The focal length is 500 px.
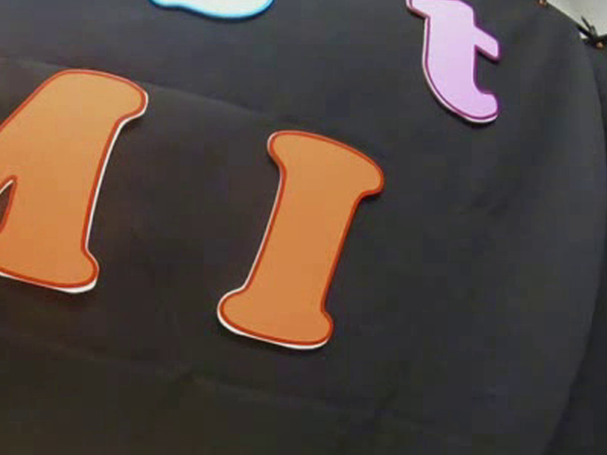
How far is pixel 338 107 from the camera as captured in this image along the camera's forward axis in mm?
649

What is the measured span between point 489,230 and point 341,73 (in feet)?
1.078

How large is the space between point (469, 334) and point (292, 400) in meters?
0.300

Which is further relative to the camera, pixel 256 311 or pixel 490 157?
pixel 490 157

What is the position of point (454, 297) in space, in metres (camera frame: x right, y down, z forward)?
(0.227, 0.100, 0.696)

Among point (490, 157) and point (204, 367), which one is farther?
point (490, 157)

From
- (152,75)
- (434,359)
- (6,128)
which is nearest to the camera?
(6,128)

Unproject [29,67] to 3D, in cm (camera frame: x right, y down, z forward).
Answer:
(-30.6, -24.5, 51.4)

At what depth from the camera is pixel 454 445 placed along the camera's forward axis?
69.6 cm

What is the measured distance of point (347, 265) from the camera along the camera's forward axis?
0.635m

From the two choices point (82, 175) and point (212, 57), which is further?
point (212, 57)

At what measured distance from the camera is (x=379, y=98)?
0.674 meters

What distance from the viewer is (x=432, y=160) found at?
69.6cm

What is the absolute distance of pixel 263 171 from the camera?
60.4cm

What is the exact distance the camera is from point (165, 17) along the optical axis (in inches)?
22.85

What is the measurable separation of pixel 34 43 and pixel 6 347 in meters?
0.445

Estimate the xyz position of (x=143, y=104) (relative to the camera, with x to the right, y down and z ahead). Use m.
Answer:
(-0.176, -0.173, 0.554)

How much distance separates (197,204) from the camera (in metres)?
0.571

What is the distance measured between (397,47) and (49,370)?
711 millimetres

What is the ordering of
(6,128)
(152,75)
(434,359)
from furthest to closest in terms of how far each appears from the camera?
(434,359) > (152,75) > (6,128)

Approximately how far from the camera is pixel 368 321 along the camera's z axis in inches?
25.32

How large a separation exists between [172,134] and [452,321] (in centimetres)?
47.7

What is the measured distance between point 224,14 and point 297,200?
301mm
